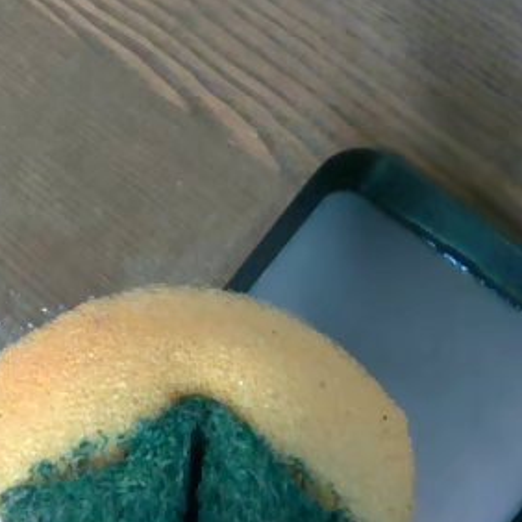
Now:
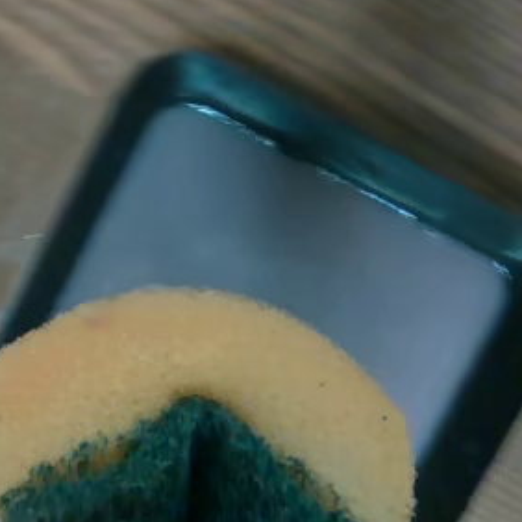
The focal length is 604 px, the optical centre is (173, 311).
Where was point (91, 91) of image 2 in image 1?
[275, 166]
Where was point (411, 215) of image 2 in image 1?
out of view
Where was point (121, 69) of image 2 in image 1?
[304, 153]
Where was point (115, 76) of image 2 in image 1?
[299, 158]
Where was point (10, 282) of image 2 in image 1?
hidden
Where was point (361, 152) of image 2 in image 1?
[499, 254]
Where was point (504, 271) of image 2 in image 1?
out of view
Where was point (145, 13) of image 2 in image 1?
[330, 115]
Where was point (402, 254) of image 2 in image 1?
[515, 345]
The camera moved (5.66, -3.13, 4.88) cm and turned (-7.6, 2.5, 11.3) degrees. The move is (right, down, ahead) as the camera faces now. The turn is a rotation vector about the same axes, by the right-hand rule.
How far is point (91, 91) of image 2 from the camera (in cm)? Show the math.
Same point in image 1: (275, 166)
Lens distortion: small
With the camera's turn undone = (275, 166) rotated by (7.6, -2.5, -11.3) degrees = (213, 64)
Disparity in x = 213 − 91 = 122 px
Pixels from centre = 213 − 173 = 40 px
Depth = (focal length × move right − pixels from centre × move ahead) ÷ disparity = (604 × 5.66 − 40 × 4.88) ÷ 122 = (3418.64 − 195.2) ÷ 122 = 3223.44 ÷ 122 = 26.4 cm
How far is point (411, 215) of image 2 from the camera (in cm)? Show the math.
Same point in image 1: out of view, so can't triangulate
Estimated depth ≈ 25.3 cm
